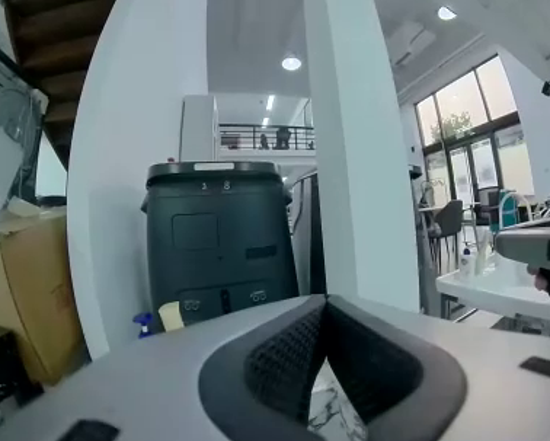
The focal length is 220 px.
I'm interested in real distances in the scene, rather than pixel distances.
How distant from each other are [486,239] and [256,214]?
96.4 centimetres

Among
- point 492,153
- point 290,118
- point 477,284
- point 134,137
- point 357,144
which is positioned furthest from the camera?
point 290,118

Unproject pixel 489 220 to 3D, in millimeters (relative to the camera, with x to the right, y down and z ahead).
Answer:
(3574, 141, 2656)

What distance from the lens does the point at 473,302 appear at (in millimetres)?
586

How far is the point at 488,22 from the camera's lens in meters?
0.824

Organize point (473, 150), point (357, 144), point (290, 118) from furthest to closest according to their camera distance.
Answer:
point (290, 118) → point (473, 150) → point (357, 144)

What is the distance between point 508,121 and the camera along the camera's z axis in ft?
9.012

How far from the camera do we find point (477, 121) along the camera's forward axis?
344.4cm

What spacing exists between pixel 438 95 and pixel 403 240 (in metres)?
6.548

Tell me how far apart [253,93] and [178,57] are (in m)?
4.811

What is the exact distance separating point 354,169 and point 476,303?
67.8cm

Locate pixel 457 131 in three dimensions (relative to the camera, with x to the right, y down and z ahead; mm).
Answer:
(4541, -2147, 4012)

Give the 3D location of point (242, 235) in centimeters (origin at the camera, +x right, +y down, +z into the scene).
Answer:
(-11.7, 5.2, 80.0)

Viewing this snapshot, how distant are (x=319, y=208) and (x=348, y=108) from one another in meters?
0.556

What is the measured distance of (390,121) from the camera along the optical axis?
21.04 inches

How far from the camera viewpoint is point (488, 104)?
3.121 m

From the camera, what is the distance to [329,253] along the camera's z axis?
0.707m

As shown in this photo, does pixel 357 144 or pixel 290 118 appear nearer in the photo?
pixel 357 144

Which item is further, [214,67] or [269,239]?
[214,67]

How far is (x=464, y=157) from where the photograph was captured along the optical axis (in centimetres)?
396.4

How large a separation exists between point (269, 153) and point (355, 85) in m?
5.211

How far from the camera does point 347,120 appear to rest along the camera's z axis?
0.514 metres

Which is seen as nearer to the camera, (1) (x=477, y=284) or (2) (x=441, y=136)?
(1) (x=477, y=284)
